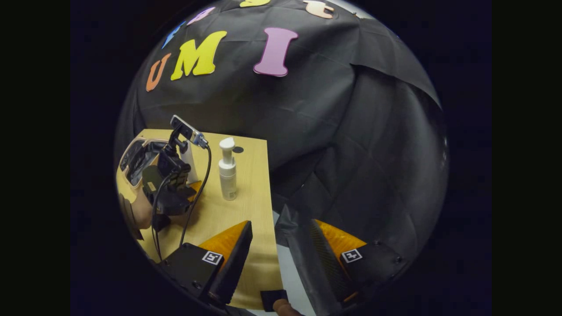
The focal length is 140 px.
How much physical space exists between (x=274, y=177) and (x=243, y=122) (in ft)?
1.587

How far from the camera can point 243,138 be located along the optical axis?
78.9cm

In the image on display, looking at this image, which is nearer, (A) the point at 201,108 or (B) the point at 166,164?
(B) the point at 166,164

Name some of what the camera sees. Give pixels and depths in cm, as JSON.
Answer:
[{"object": "wood-grain table", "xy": [246, 210], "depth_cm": 43.0}]

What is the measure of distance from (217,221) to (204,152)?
1.303ft

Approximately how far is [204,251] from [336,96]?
88.2cm

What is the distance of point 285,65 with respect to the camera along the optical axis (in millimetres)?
541

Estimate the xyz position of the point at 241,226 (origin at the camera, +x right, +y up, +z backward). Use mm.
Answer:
(-38, -63, -132)

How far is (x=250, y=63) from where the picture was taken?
20.19 inches

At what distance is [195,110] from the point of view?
0.632 meters

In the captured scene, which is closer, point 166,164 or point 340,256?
point 340,256

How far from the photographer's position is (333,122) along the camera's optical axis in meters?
0.778

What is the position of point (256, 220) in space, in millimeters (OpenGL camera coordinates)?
(-69, -169, -415)

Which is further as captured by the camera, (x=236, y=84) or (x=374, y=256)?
(x=236, y=84)

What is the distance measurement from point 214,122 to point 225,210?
56.5 centimetres

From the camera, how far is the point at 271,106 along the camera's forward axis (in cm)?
69.0

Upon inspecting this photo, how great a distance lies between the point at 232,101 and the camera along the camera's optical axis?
25.19 inches

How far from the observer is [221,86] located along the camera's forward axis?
22.50 inches
